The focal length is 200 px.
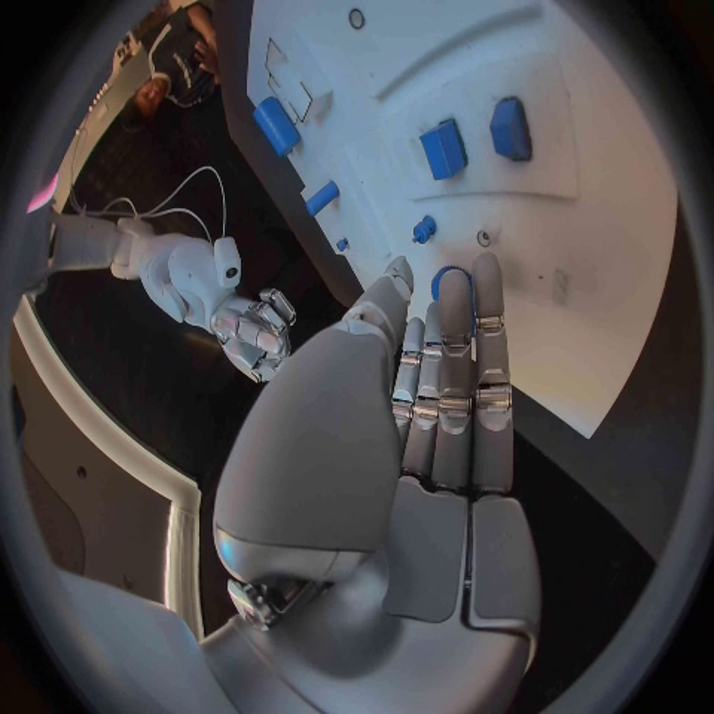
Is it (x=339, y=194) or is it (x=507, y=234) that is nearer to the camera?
(x=507, y=234)

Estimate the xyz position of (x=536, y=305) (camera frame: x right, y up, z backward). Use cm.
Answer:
(11.7, 2.7, -10.2)

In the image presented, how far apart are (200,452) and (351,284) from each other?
5.740ft

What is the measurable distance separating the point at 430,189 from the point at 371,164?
67 millimetres

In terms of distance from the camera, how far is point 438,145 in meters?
0.07

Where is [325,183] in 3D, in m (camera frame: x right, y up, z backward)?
(-0.043, 0.170, -0.211)

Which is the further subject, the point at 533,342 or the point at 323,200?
the point at 323,200

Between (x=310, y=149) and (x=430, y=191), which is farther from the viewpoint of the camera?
(x=310, y=149)

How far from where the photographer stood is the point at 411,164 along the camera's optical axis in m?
0.11

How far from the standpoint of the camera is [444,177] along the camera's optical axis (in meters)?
0.08

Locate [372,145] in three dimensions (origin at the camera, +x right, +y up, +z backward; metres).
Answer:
(0.010, 0.135, -0.128)

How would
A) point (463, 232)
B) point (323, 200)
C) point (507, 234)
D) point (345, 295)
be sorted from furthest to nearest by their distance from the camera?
point (345, 295), point (323, 200), point (463, 232), point (507, 234)

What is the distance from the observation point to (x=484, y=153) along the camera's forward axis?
0.07m

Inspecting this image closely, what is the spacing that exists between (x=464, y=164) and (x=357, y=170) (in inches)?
4.62

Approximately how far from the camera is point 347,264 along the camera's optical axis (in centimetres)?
39.2

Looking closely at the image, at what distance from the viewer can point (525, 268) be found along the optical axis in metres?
0.10

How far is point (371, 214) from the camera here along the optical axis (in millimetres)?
195

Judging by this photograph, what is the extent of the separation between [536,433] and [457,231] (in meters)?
0.21

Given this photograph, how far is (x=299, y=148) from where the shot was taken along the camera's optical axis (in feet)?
0.67

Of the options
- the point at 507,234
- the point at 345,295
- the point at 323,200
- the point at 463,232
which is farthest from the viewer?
the point at 345,295

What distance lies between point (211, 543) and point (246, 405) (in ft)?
2.68

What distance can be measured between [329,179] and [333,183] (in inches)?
0.82

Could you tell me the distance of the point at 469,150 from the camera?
73 mm
